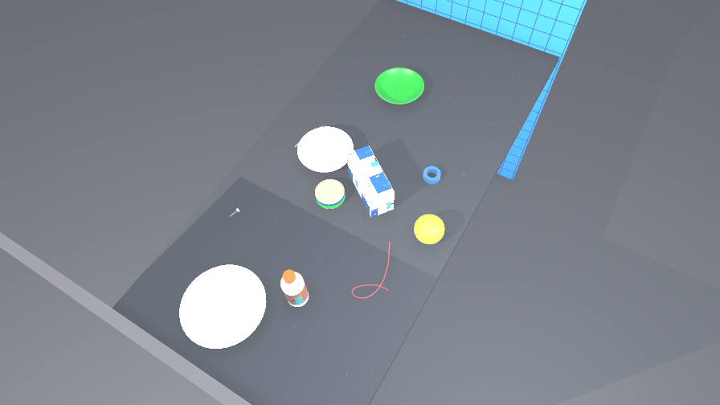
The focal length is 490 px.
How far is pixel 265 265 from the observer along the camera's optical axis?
4.344ft

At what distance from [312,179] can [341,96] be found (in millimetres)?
339

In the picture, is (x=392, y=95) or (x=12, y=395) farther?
(x=12, y=395)

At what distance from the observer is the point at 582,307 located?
6.564ft

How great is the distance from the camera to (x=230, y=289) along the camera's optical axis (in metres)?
1.29

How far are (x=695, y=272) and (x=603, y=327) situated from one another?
49.3 cm

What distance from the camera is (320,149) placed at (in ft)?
4.96

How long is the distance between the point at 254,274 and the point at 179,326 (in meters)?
0.23

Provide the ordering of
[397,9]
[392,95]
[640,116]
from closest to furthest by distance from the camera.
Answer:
[392,95], [397,9], [640,116]

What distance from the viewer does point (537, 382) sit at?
1.86 metres

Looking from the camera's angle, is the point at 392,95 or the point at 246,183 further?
the point at 392,95

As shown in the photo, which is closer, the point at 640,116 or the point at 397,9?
the point at 397,9

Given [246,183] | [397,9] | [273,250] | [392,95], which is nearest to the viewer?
[273,250]

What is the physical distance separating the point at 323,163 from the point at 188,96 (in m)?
1.54

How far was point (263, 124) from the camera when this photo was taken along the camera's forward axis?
256.4 centimetres

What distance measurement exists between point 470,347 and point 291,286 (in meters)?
1.05

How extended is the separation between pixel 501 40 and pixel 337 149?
0.73 meters

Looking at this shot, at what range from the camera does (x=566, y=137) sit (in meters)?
2.44

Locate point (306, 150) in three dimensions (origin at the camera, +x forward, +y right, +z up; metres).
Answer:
(1.494, -0.163, 0.158)

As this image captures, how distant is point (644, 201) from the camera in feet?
7.35

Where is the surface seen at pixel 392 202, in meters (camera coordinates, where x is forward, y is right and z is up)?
(1.360, 0.090, 0.001)

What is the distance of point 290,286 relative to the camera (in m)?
1.16

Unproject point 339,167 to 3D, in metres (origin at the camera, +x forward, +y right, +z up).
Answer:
(1.424, -0.060, 0.102)
